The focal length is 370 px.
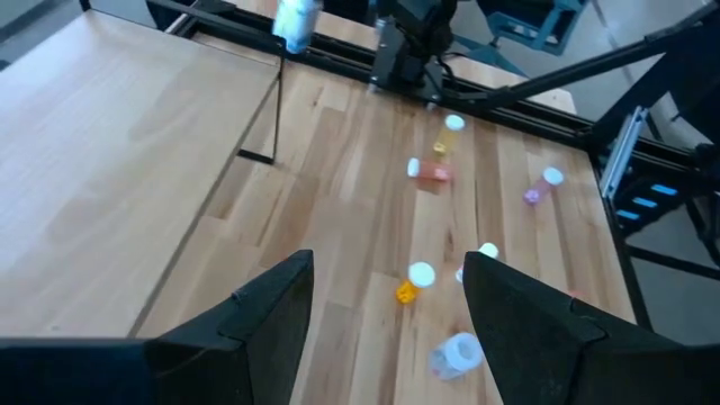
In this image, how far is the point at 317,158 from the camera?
51.5cm

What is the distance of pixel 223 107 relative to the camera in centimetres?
32.1

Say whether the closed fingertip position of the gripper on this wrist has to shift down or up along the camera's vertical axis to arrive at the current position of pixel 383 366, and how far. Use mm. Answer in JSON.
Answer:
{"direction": "down", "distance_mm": 146}

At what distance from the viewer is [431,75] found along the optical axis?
0.616m

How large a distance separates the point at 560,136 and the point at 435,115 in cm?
23.7

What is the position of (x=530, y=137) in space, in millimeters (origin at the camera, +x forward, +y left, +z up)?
(658, -304, 123)

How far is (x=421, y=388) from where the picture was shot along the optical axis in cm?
36.8

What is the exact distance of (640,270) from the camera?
1716 mm

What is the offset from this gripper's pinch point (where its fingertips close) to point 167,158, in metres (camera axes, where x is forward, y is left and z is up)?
(0.170, 0.161, 0.056)

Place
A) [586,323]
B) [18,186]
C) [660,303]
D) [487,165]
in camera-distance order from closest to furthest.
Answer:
1. [586,323]
2. [18,186]
3. [487,165]
4. [660,303]

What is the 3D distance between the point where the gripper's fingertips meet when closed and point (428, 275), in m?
0.278

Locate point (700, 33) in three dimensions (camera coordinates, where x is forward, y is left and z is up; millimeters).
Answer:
(486, -454, 232)

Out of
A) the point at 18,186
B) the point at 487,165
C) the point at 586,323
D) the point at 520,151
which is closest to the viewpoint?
the point at 586,323

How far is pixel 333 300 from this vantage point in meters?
0.401

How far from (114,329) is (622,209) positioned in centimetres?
87.7

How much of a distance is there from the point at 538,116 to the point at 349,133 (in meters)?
0.372

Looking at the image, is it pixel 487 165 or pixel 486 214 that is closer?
pixel 486 214

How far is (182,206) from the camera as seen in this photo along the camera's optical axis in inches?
10.25

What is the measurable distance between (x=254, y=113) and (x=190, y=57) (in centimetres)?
9.2

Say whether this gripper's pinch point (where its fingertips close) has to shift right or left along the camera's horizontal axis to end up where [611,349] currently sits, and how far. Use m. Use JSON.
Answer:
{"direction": "right", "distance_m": 0.028}

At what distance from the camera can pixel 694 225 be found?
6.592 feet

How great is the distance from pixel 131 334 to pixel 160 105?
0.624ft

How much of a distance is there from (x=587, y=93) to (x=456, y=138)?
1.280 feet

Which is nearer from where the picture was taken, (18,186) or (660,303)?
(18,186)

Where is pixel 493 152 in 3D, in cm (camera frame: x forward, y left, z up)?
(60.9, -21.9, 8.9)

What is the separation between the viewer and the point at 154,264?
23.3cm
